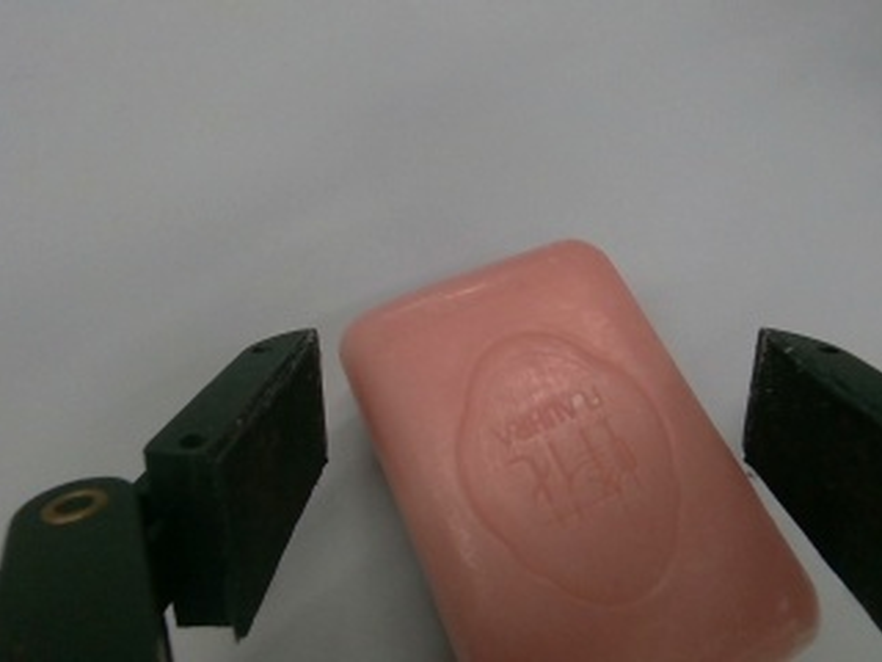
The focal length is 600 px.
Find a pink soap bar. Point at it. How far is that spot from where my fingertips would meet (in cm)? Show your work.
Where the fingertips would meet: at (522, 371), depth: about 11.4 cm
Pink soap bar: at (607, 555), depth: about 8.5 cm
Forward = object depth - fingertip depth = 8.5 - 11.4 = -2.9 cm
Right of the fingertips: about 1.0 cm
Down from the fingertips: about 2.5 cm
Total distance = sqrt(forward^2 + right^2 + down^2) = sqrt((-2.9)^2 + 1.0^2 + 2.5^2) = 4.0 cm
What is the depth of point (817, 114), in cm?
16.1
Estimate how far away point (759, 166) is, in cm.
15.2
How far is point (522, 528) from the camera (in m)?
0.087
